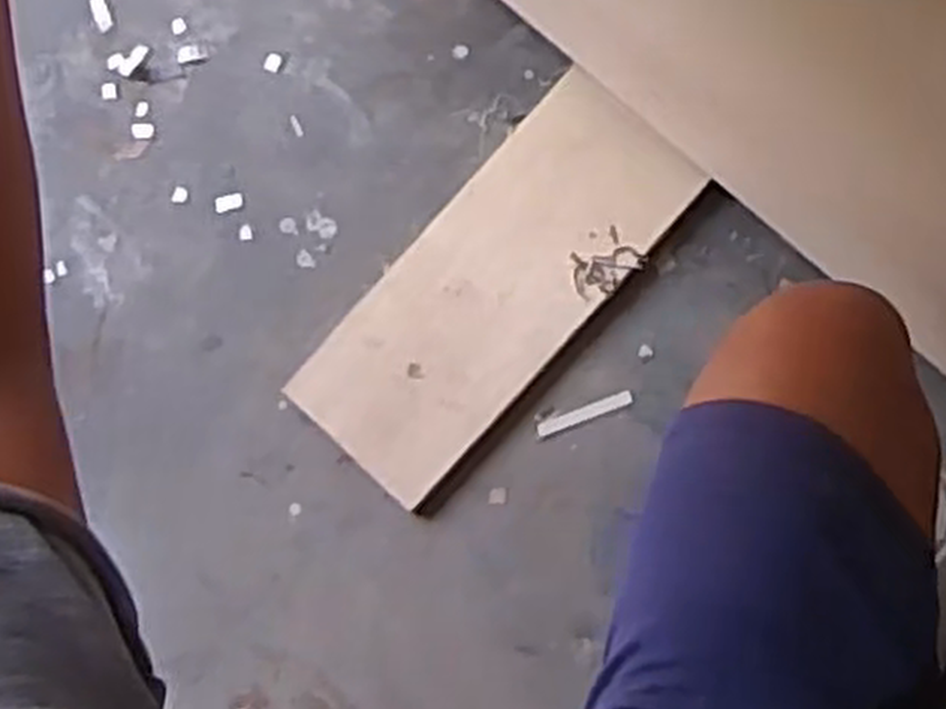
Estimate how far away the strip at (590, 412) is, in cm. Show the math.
Edges: (536, 432), (633, 395)
Real size ≈ 8.9 cm
Apparent size = √((633 - 536)² + (432 - 395)²) = 104 px
Focal length ≈ 1110 px
Depth = focal length · real size / apparent size = 1110 · 8.9 / 104 = 95.0 cm
